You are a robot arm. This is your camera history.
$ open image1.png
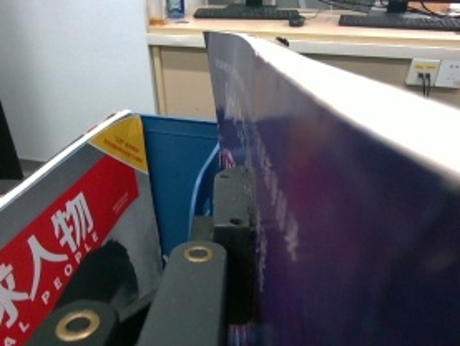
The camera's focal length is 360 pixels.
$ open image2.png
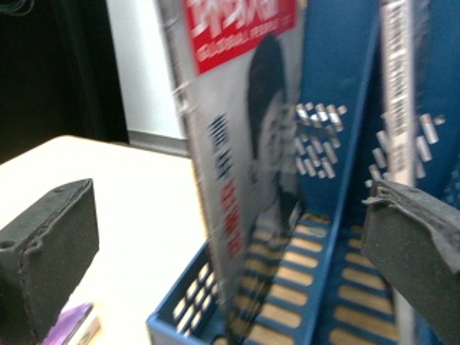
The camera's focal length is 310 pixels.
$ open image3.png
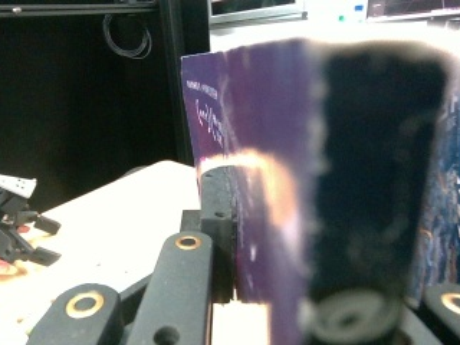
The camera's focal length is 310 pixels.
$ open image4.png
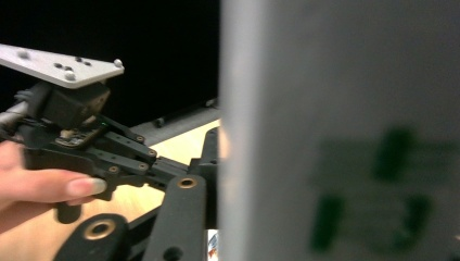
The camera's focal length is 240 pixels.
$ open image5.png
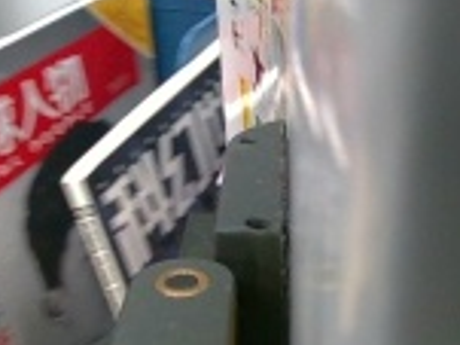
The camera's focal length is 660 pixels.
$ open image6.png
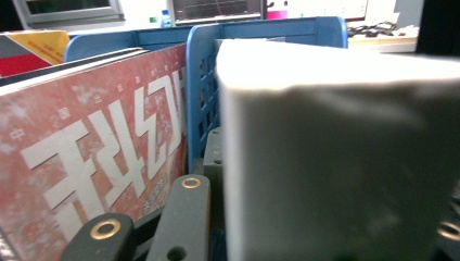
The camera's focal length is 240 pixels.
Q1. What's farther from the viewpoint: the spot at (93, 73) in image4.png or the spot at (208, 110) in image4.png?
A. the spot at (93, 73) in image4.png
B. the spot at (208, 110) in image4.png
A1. B

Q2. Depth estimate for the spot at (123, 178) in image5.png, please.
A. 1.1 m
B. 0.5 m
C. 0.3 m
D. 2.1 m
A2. C

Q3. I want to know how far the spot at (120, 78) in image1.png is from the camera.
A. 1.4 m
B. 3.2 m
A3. A

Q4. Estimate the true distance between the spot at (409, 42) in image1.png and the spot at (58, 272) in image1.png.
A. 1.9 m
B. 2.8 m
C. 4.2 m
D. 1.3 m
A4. D

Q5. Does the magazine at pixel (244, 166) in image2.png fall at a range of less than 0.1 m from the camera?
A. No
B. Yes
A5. A

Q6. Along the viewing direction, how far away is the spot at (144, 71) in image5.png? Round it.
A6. 0.5 m

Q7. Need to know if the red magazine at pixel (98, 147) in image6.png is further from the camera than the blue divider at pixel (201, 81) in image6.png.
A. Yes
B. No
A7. B

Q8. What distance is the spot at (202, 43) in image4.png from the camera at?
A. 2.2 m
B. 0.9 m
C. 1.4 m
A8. C

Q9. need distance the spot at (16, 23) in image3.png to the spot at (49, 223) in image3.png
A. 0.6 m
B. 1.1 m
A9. B

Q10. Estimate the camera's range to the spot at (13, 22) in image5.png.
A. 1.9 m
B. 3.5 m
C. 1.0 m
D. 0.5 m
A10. A

